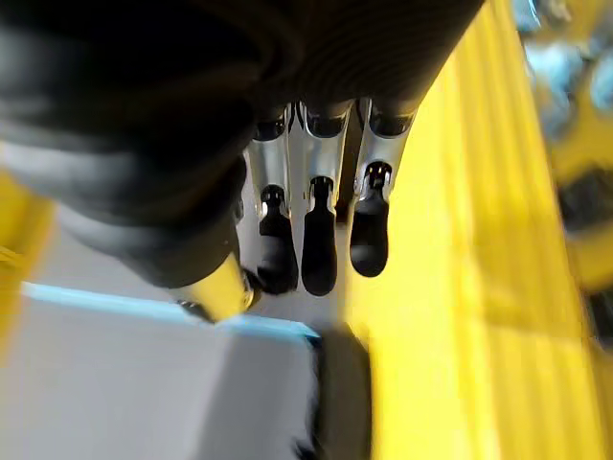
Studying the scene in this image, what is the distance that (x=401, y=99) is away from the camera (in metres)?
0.08

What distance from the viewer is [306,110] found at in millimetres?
102

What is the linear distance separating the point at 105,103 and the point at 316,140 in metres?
0.09

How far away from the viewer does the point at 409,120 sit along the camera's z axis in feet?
0.33

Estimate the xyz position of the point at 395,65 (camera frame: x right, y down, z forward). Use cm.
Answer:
(2.2, -4.0, 6.6)

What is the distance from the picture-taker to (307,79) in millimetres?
64

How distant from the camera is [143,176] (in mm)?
49

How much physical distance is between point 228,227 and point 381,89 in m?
0.06

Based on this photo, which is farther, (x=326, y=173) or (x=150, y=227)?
(x=326, y=173)

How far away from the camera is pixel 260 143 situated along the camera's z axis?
113 millimetres

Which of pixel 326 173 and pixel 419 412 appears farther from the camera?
pixel 419 412

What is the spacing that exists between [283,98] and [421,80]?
36 millimetres

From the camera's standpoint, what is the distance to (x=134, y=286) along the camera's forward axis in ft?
2.77

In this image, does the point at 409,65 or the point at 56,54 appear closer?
the point at 56,54

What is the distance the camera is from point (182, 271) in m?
0.09

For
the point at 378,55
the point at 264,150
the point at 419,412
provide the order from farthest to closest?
the point at 419,412
the point at 264,150
the point at 378,55

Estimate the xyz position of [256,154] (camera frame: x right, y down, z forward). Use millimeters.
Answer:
(-17, -35, 117)

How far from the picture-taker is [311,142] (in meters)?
0.12

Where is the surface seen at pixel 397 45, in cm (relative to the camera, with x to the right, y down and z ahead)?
(2.0, -4.1, 6.0)

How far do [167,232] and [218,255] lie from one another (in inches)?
0.96

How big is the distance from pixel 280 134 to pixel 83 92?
0.266 feet

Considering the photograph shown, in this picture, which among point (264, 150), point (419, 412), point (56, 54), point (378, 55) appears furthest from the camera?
point (419, 412)
